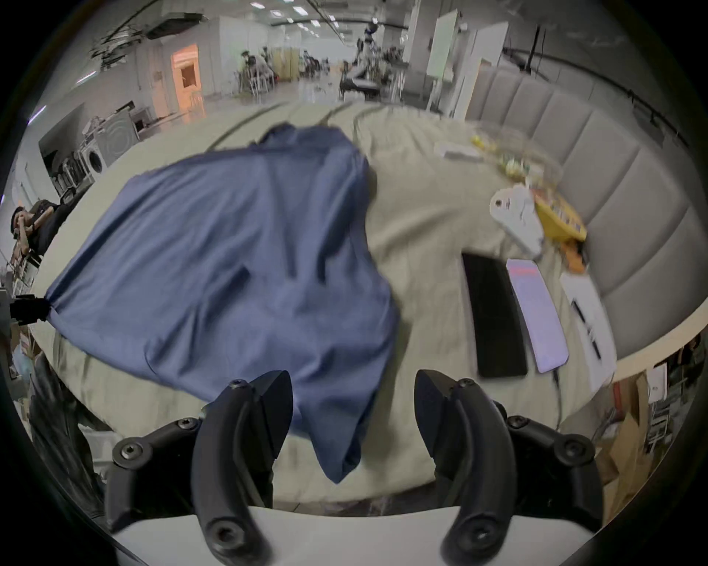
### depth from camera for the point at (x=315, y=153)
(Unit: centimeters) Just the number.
34.8

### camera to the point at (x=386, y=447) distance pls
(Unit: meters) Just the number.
0.134

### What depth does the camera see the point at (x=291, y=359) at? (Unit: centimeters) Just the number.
16.6

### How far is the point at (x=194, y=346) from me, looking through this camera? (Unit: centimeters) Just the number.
15.9

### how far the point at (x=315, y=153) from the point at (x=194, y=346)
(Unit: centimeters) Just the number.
37.3

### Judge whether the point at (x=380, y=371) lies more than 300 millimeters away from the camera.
no

